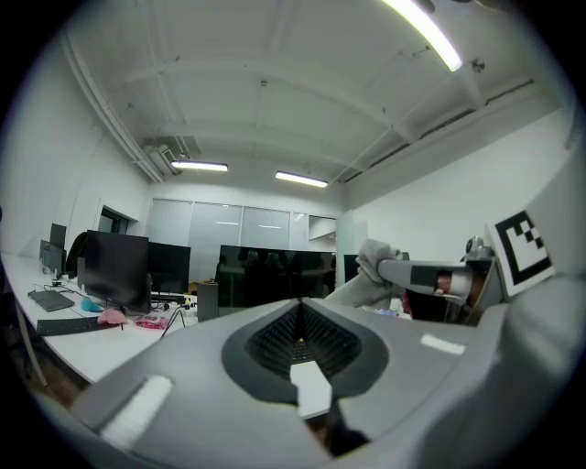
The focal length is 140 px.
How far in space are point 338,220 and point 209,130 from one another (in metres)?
3.762

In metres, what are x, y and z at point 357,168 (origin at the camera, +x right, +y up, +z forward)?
(1.611, 1.677, 3.201)

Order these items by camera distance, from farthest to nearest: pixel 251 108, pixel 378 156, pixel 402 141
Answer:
pixel 378 156, pixel 402 141, pixel 251 108

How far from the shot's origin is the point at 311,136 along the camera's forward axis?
2.602m

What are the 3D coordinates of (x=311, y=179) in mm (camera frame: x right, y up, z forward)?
(358, 1140, 2848)

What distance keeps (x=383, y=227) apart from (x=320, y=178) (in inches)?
87.49

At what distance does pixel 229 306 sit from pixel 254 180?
331.1cm

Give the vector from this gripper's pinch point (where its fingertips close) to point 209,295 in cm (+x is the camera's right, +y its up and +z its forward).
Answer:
(-48.3, -29.3, 54.4)

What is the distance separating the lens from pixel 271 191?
3423 millimetres

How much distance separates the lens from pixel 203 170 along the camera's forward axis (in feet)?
9.657

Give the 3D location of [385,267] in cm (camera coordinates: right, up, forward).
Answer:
(11.0, -4.2, 14.9)

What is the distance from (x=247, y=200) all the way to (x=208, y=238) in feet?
4.188

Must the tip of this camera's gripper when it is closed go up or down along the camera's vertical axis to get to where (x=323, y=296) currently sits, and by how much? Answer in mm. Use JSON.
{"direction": "down", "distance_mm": 302}

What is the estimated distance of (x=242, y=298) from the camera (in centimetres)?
58.0

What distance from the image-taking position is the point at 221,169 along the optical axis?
2390 millimetres

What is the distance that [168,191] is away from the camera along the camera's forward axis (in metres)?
2.589

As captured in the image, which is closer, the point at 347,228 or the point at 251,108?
the point at 251,108

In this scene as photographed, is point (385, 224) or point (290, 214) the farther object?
point (290, 214)

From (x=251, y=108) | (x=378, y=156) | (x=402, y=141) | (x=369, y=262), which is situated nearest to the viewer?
(x=369, y=262)

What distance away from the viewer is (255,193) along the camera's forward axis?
327.6 cm

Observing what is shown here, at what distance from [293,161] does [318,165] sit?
68.5 cm

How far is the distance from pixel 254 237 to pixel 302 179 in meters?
1.683

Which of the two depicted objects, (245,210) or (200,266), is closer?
(200,266)

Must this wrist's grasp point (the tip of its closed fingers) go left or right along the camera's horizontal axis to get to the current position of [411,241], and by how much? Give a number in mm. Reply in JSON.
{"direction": "right", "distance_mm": 2136}

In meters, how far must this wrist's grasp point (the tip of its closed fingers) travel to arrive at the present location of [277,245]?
3.175

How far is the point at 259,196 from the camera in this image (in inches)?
130.11

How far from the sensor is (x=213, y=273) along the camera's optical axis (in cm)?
266.9
